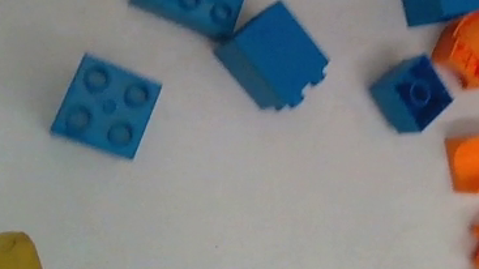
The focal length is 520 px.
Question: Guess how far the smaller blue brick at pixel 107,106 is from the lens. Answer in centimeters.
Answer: 19.1 centimeters

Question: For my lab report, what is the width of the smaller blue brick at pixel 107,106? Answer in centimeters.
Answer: 3.1 centimeters

